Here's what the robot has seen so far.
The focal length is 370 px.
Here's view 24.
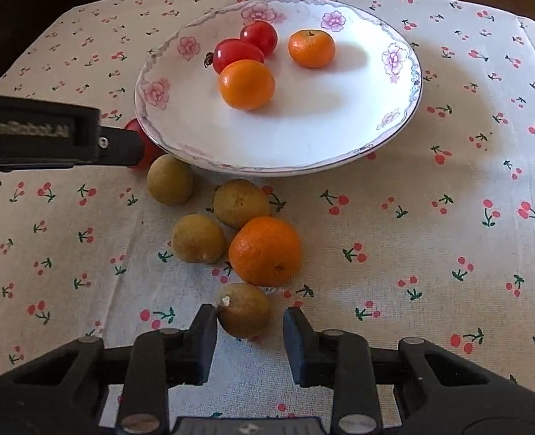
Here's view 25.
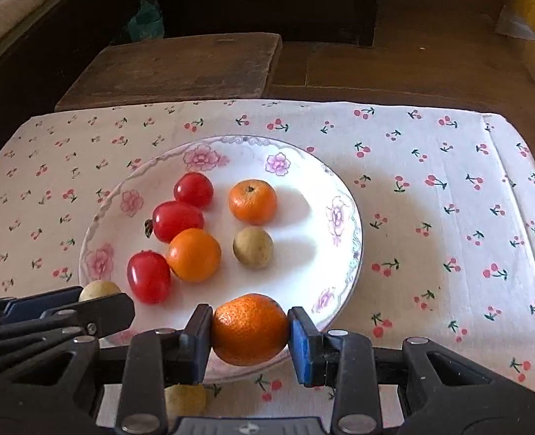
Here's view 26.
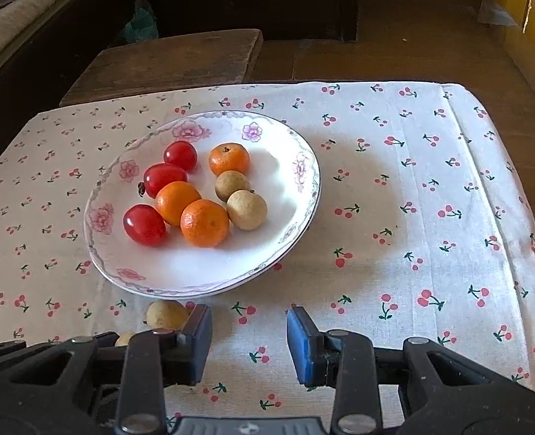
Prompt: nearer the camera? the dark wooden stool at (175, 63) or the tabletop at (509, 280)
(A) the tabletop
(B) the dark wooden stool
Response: (A) the tabletop

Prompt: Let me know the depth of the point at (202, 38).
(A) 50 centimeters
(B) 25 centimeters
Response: (A) 50 centimeters

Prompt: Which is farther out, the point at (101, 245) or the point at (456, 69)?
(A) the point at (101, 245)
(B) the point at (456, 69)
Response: (B) the point at (456, 69)

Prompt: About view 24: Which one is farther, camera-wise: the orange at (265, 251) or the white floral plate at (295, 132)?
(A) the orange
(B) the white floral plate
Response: (B) the white floral plate

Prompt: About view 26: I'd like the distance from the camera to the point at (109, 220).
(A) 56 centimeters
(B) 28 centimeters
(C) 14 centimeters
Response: (B) 28 centimeters

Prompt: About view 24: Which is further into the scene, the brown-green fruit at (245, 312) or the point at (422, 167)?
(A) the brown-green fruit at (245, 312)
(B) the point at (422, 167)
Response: (B) the point at (422, 167)

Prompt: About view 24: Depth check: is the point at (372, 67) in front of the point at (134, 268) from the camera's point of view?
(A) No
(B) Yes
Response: (A) No

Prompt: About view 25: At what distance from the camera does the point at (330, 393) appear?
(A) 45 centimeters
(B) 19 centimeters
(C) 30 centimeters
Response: (B) 19 centimeters

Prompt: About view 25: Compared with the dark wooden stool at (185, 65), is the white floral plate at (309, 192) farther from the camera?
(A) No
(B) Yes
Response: (A) No

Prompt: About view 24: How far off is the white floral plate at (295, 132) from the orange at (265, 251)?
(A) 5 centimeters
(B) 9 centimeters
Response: (B) 9 centimeters

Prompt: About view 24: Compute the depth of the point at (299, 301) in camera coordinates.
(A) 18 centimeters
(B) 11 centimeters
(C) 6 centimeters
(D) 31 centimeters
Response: (A) 18 centimeters

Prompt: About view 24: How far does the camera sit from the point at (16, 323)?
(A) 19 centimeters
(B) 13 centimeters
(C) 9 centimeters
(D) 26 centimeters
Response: (A) 19 centimeters

